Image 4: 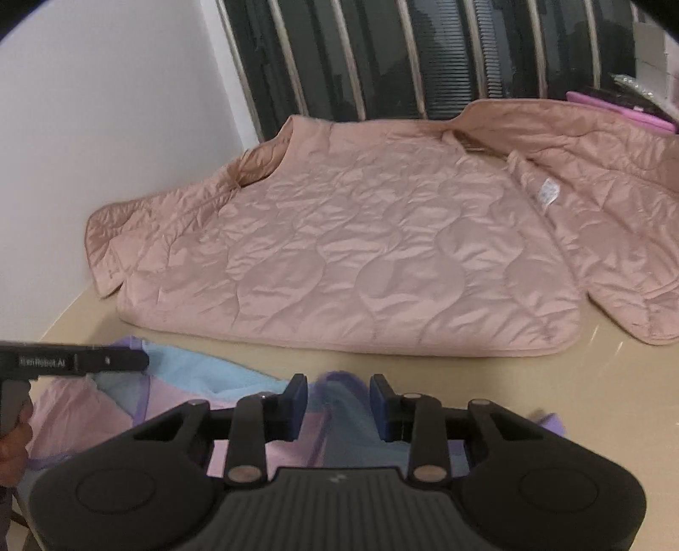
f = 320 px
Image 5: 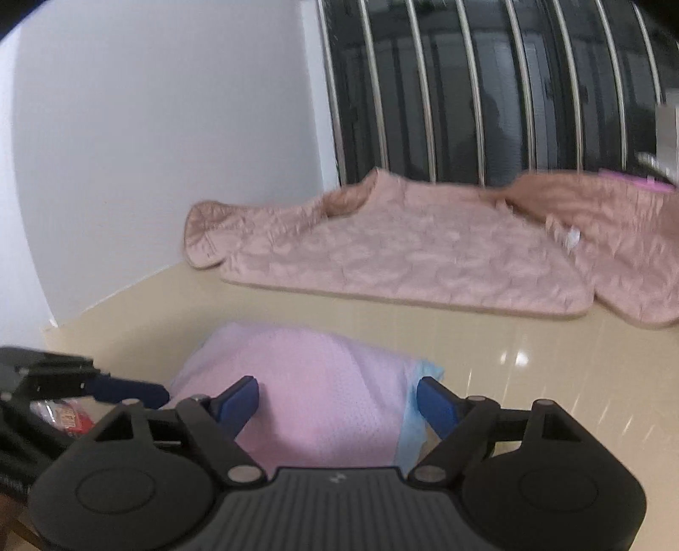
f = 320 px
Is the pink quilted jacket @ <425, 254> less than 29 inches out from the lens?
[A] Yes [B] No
[A] Yes
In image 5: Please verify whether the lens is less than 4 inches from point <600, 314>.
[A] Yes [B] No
[B] No
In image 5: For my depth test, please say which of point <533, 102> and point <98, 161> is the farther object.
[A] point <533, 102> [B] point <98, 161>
[A] point <533, 102>
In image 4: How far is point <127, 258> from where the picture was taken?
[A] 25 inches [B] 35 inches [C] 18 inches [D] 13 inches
[C] 18 inches
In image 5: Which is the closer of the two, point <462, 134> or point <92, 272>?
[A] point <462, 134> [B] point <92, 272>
[B] point <92, 272>
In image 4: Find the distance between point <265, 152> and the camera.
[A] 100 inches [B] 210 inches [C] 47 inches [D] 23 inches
[D] 23 inches
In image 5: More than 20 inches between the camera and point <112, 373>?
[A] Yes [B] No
[B] No
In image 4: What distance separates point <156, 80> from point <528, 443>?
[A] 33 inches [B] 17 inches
[A] 33 inches
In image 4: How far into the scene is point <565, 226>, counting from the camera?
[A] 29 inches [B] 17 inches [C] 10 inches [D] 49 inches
[C] 10 inches
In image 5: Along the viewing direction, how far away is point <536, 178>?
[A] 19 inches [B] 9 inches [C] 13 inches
[A] 19 inches
